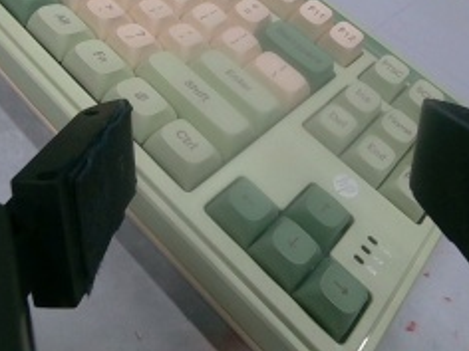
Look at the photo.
Measured across, the Ctrl key at (177, 145) comes to two centimetres.
The distance between the lens and the Ctrl key at (177, 145) is fourteen centimetres.
The segment joining the Ctrl key at (177, 145) and the keyboard at (112, 0) has a length of eight centimetres.
